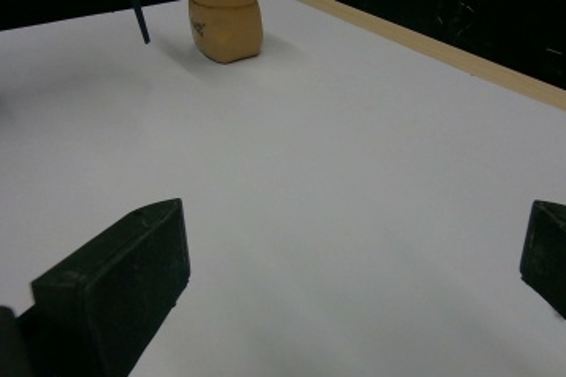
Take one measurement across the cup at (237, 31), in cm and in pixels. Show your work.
Real span ~ 7.2 cm
Edge pixels: (192, 31), (262, 31)
Apparent span = 262 - 192 = 70 px
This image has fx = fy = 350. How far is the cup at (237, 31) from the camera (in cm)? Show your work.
Depth = focal length * real span / apparent span = 350 * 7.2 / 70 = 36.0 cm
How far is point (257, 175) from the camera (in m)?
0.248
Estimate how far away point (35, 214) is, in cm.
21.3
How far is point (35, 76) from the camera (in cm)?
33.4
